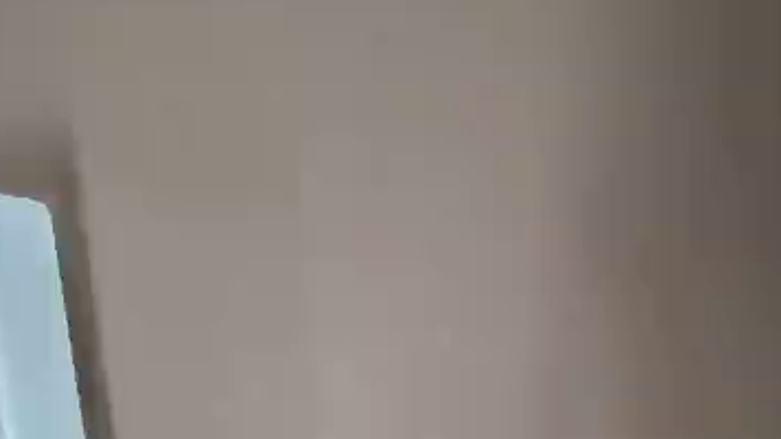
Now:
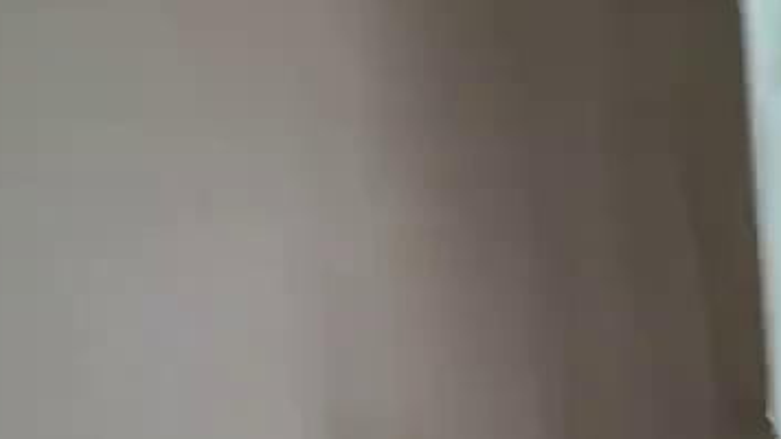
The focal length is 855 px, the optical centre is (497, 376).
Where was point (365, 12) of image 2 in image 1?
[695, 142]
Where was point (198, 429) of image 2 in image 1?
[505, 428]
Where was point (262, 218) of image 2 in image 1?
[591, 276]
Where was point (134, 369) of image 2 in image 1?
[471, 373]
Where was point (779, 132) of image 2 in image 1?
out of view
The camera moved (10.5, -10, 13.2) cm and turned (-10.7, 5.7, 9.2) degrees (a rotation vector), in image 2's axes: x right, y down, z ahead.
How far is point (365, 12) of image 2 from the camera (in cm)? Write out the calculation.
In image 1: (695, 142)
Lens distortion: small
Corrected for the turn = (695, 142) rotated by (10.7, -5.7, -9.2) degrees = (563, -59)
Parallax in x = 563 − 365 = 198 px
Pixels from centre = 563 − 497 = 66 px
Depth = (focal length × move right − pixels from centre × move ahead) ÷ parallax = (855 × 10.5 − 66 × 13.2) ÷ 198 = (8977.5 − 871.2) ÷ 198 = 8106.3 ÷ 198 = 40.9 cm
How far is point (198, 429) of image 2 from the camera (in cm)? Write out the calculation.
In image 1: (505, 428)
Lens distortion: small
Corrected for the turn = (505, 428) rotated by (10.7, -5.7, -9.2) degrees = (415, 273)
Parallax in x = 415 − 198 = 217 px
Pixels from centre = 415 − 497 = -82 px
Depth = (focal length × move right − pixels from centre × move ahead) ÷ parallax = (855 × 10.5 − (-82) × 13.2) ÷ 217 = (8977.5 − (-1082.4)) ÷ 217 = 10059.9 ÷ 217 = 46.4 cm
